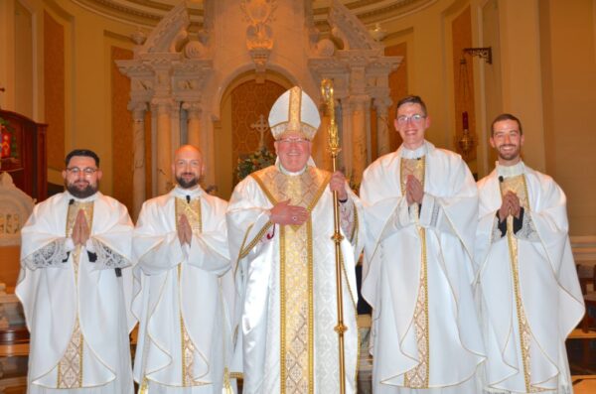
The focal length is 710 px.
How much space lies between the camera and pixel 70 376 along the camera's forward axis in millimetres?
5645

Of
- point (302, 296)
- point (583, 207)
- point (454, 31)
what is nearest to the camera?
point (302, 296)

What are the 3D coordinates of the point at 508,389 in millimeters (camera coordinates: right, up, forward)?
(1592, -1460, 5395)

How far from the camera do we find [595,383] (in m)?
6.90

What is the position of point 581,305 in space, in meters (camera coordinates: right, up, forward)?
(2.24, -0.86, 5.63)

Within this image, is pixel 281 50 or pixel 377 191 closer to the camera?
pixel 377 191

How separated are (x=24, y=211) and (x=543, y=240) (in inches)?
335

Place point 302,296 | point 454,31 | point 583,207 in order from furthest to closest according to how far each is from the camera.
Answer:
1. point 454,31
2. point 583,207
3. point 302,296

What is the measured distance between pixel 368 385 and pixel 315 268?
210cm

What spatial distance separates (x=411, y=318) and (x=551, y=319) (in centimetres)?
116

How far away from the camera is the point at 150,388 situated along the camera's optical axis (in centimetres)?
588

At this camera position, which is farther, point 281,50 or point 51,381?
point 281,50

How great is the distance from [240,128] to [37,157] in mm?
3972

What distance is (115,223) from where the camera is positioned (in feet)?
19.7

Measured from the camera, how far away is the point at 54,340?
5672 mm

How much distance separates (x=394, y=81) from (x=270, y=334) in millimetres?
11777

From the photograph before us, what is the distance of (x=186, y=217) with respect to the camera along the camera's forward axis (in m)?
5.98

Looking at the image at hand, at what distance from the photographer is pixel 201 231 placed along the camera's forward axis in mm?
6102

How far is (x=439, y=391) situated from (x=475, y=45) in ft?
32.5

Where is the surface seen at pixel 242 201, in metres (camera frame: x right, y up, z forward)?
(-0.41, -0.04, 5.27)

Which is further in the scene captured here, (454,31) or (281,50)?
(454,31)

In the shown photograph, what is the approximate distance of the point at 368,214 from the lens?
534 centimetres

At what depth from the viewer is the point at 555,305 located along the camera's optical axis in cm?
550
